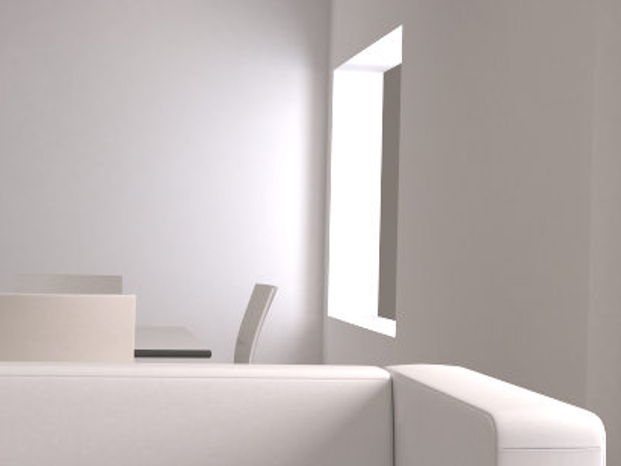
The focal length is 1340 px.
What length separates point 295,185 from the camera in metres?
10.8

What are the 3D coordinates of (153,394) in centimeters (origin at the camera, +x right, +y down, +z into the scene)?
(-30, 30, 254)

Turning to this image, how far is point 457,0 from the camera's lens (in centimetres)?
706

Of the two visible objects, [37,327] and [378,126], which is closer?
[37,327]

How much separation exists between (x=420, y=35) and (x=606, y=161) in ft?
9.46

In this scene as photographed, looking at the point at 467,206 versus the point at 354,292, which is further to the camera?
the point at 354,292

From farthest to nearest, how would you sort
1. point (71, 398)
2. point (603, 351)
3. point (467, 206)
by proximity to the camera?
point (467, 206)
point (603, 351)
point (71, 398)

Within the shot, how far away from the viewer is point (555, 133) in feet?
18.1

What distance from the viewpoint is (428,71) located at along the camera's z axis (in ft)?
25.0

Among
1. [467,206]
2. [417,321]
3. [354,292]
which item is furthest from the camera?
[354,292]

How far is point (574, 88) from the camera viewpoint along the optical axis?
17.4 feet

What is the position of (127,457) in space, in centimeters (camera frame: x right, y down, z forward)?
(-34, 42, 251)

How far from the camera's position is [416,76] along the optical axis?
790cm

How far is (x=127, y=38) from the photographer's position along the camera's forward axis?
415 inches

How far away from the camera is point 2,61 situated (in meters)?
10.4

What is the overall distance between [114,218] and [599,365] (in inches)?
238

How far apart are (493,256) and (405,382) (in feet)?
12.6

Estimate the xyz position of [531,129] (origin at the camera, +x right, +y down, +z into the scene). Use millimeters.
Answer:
(962, -451, 5826)

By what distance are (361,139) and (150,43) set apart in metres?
1.82

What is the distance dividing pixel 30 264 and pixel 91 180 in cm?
79

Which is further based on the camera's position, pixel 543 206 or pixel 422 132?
pixel 422 132

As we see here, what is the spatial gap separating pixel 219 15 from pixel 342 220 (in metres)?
1.88

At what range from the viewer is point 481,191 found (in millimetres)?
6542
